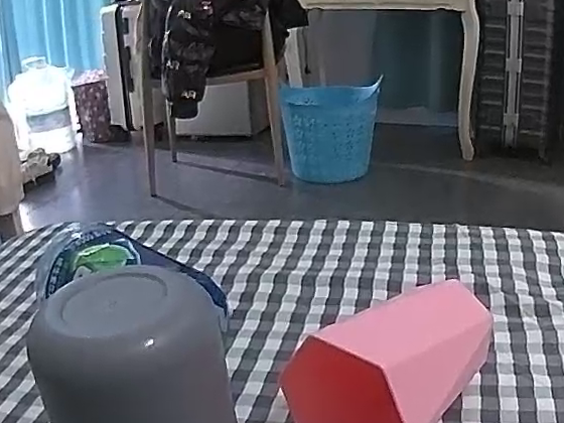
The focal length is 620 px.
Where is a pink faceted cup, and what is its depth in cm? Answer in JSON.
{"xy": [389, 381], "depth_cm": 23.0}
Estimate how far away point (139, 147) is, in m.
2.573
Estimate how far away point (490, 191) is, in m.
2.034
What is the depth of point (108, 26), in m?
2.452
